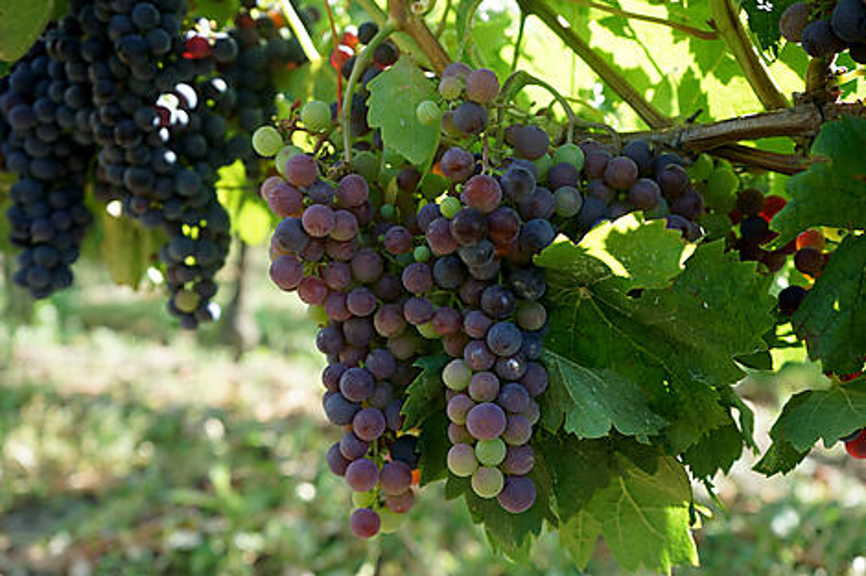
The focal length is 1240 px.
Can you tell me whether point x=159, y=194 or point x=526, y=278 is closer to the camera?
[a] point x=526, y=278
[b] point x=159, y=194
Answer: [a] point x=526, y=278
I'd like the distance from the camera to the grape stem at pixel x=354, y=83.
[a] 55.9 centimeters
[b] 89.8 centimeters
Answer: [a] 55.9 centimeters
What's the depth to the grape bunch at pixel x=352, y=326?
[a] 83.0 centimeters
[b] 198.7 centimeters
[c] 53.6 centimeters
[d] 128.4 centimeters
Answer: [c] 53.6 centimeters
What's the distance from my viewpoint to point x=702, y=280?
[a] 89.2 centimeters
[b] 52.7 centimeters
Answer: [b] 52.7 centimeters
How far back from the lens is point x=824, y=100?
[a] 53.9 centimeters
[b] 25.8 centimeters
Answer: [a] 53.9 centimeters
